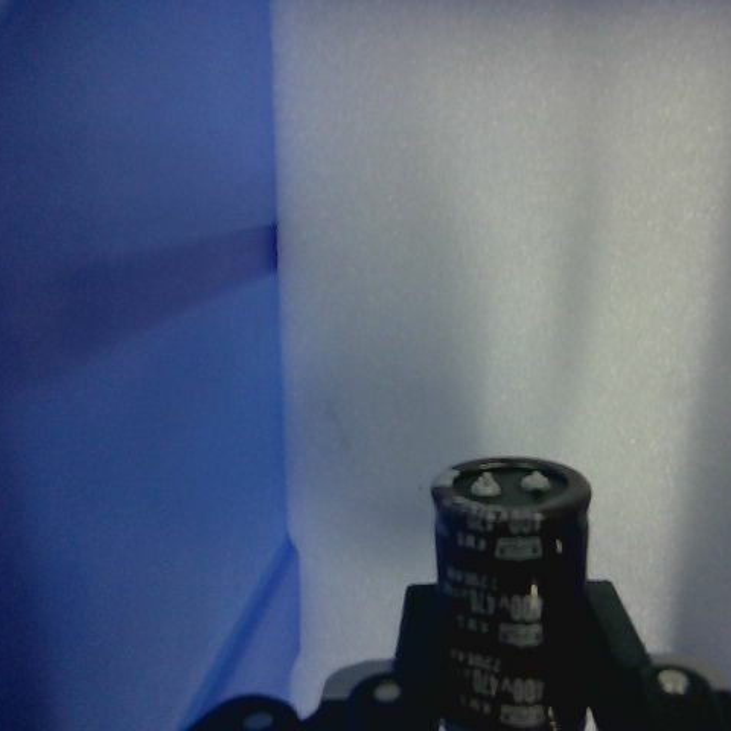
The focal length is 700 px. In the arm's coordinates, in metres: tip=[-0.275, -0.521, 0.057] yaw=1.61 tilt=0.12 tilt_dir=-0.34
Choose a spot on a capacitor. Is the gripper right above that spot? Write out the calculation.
Capacitor: pixel (510, 513)
Going straight down, the gripper lands at: (505, 561)
Error right in the picture ≈ 0.000 m
Error up in the picture ≈ 0.039 m
Picture right, in the arm's axes = (cos(yaw), sin(yaw)) = (cos(1.61), sin(1.61)) = (-0.039, 0.999)
Picture up, in the arm's axes = (-sin(yaw), cos(yaw)) = (-0.999, -0.039)
Move = error right × picture right + error up × picture up = 0.000 × (-0.039, 0.999) + 0.039 × (-0.999, -0.039) = (-0.039, -0.002) m
Target = tip + move = (-0.275, -0.521) + (-0.039, -0.002) = (-0.314, -0.523) m
Distance to move = √((-0.039)² + (-0.002)²) = 0.039 m
Lined up (within 0.02 m)? 0.039 ≥ 0.02, so no
